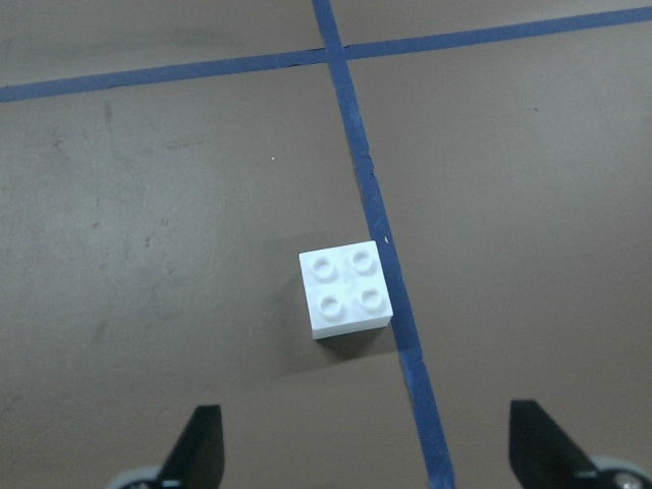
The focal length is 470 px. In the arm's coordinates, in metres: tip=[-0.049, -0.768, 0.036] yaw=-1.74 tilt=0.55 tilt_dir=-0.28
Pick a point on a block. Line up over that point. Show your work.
Block: pixel (347, 297)
Where the gripper would land: (354, 422)
Offset right in the image ≈ -0.002 m
Offset up in the image ≈ 0.043 m
Image right, in the arm's axes = (cos(yaw), sin(yaw)) = (cos(-1.74), sin(-1.74)) = (-0.168, -0.986)
Image up, in the arm's axes = (-sin(yaw), cos(yaw)) = (0.986, -0.168)
Move = offset right · image right + offset up · image up = -0.002 · (-0.168, -0.986) + 0.043 · (0.986, -0.168) = (0.043, -0.005) m
New position = tip + move = (-0.049, -0.768) + (0.043, -0.005) = (-0.006, -0.773) m
Distance to move = √(0.043² + (-0.005)²) = 0.043 m
Lined up before moving (within 0.02 m)? 0.043 ≥ 0.02, so no
